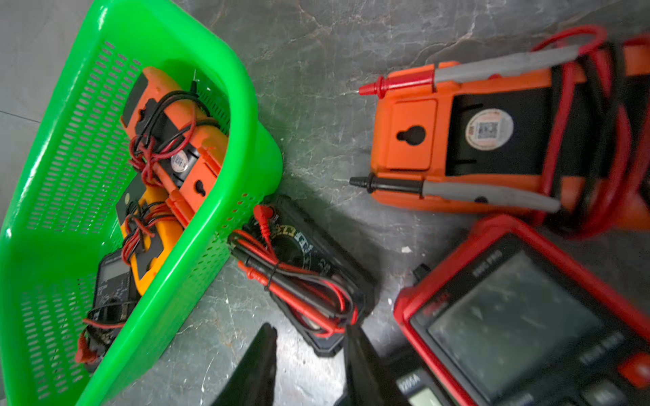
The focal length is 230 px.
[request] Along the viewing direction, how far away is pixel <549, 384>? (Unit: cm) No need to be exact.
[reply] Somewhere near 9 cm.
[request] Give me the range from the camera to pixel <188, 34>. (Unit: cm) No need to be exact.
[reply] Pixel <188, 34> sits about 15 cm away.
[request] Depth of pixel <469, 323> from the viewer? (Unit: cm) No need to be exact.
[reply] It's roughly 11 cm from the lens.
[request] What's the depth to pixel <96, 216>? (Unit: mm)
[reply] It's roughly 319 mm from the lens.
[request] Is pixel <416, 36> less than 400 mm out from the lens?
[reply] yes
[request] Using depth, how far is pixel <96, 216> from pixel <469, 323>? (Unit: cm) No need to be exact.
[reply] Around 43 cm, point to point.
